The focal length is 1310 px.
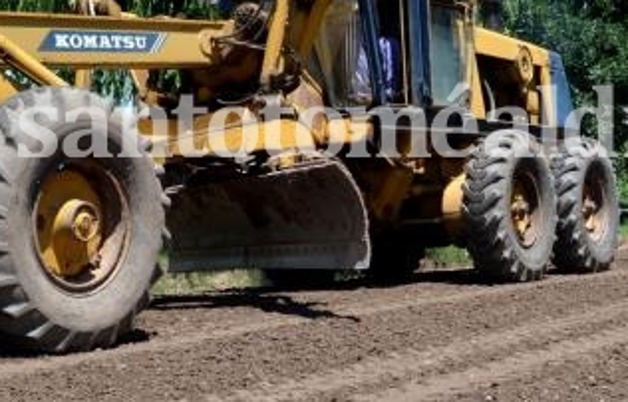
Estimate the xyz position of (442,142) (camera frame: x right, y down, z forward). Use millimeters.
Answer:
(1103, -504, 11209)

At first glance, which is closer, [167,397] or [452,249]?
[167,397]

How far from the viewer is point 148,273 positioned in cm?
747

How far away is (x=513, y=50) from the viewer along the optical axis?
12.7 metres

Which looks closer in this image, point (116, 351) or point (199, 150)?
point (116, 351)

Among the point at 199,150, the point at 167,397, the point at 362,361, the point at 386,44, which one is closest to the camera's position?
the point at 167,397

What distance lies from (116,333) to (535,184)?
572 centimetres

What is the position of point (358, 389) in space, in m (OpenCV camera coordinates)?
(0.21, 0.89, 6.26)

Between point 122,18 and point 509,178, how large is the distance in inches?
164

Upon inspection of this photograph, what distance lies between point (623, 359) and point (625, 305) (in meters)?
2.72

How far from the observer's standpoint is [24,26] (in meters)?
7.57

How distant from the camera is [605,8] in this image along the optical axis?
24769mm

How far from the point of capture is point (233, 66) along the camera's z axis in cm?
936

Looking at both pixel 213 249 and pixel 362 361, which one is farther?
pixel 213 249

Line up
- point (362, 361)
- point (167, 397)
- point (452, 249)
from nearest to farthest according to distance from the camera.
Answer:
1. point (167, 397)
2. point (362, 361)
3. point (452, 249)

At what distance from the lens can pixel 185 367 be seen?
21.8 feet

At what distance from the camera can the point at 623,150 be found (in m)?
27.3

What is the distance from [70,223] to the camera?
7176 millimetres

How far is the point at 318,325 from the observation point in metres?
8.29

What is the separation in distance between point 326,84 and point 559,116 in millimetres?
4112

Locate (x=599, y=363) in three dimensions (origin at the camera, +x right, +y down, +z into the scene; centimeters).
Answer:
(153, 87, 704)

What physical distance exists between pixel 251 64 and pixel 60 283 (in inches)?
114

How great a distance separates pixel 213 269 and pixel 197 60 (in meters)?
1.85
